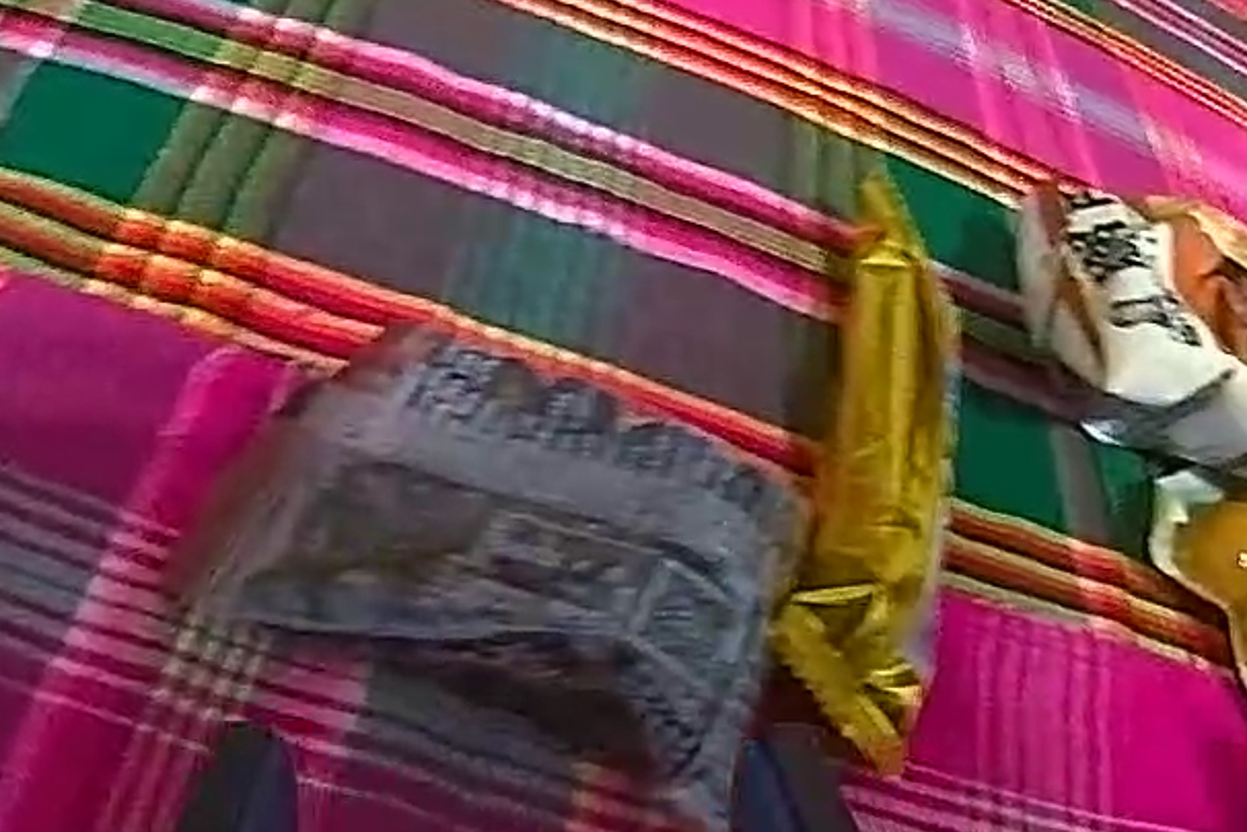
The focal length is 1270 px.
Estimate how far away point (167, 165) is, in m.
0.233
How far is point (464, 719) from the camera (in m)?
0.179
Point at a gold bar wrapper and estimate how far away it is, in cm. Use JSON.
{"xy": [859, 614], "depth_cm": 18.5}
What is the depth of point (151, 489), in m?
0.188
